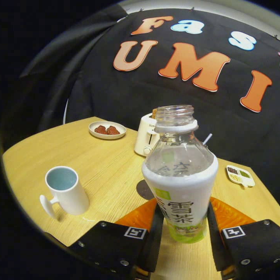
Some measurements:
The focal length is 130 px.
At what distance from the camera does the table at pixel column 104, row 171 appear? Tell me briefly.
The camera is 40.4 cm from the table at pixel column 104, row 171.
Which is the more faraway one, the spot at pixel column 94, row 105 or the spot at pixel column 110, row 76? Tell me briefly.
The more distant is the spot at pixel column 94, row 105.
Guess how far the spot at pixel column 224, row 77 is from the lens. Tell me briefly.
I'd estimate 49.5 cm.
distance the spot at pixel column 97, row 86 and the table at pixel column 104, row 171
Tell me briefly.
It's about 84.3 cm.
Which is further off, the spot at pixel column 241, row 146 or the spot at pixel column 174, row 126? Tell me briefly.
I think the spot at pixel column 241, row 146.
How far apart, point to point, are the spot at pixel column 94, row 105 and the spot at pixel column 174, row 126? Tell me briefly.
About 104.9 cm apart.
